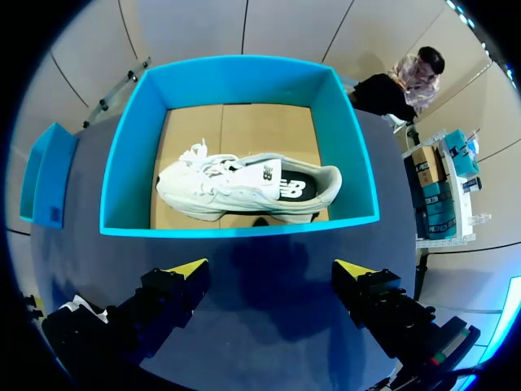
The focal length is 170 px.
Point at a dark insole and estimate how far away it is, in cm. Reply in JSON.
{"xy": [297, 185], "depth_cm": 28.3}
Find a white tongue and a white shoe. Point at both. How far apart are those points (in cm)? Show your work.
White tongue: at (261, 175), depth ≈ 21.0 cm
White shoe: at (205, 186), depth ≈ 21.2 cm
Offset across the image ≈ 7.5 cm
Depth offset = 21.2 − 21.0 = 0.2 cm
Distance = √(offset across the image² + depth offset²) = √(7.5² + 0.2²) = 7.5 cm
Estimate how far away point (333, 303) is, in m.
0.299
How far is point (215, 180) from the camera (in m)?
0.210
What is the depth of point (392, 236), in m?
0.356
